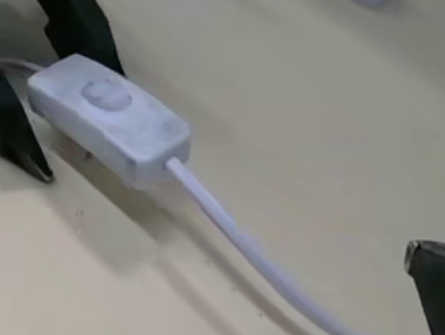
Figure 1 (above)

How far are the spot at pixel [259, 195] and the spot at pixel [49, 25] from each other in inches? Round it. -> About 4 inches.
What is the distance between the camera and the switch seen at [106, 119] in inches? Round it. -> About 9 inches.
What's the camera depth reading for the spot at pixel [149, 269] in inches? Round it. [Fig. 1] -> About 9 inches.
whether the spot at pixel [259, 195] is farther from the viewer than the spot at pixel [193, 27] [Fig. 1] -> No.
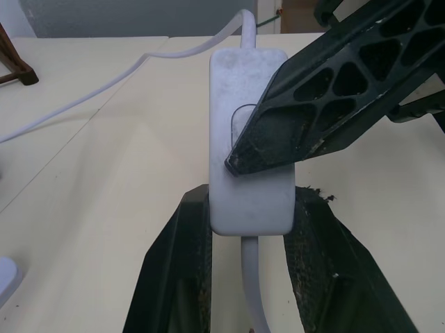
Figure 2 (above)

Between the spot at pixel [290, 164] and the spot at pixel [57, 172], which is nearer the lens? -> The spot at pixel [290, 164].
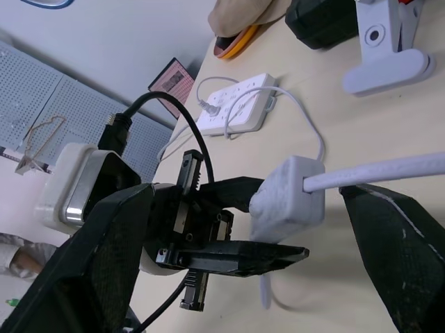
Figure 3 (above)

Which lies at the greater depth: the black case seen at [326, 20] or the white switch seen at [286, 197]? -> The black case.
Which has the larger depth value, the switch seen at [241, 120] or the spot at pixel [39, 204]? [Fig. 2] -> The spot at pixel [39, 204].
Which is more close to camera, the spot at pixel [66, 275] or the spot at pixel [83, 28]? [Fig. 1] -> The spot at pixel [66, 275].
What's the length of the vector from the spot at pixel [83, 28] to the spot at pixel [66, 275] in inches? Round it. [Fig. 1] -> About 4 inches.
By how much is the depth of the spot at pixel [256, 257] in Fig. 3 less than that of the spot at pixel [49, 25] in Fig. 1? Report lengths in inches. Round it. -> 5 inches.
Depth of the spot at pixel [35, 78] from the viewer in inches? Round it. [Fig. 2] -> About 18 inches.
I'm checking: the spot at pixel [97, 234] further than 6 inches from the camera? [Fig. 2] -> Yes.
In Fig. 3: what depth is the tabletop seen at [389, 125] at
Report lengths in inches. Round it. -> About 9 inches.
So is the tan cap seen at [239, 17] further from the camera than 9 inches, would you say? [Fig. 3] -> Yes.
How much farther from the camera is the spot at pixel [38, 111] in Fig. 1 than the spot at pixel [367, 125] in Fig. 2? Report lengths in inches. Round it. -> 6 inches.
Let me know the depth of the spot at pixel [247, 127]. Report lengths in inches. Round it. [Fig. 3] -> About 16 inches.
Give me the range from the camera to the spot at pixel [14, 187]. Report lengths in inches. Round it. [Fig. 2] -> About 11 inches.
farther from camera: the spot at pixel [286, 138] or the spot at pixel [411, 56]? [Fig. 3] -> The spot at pixel [286, 138].
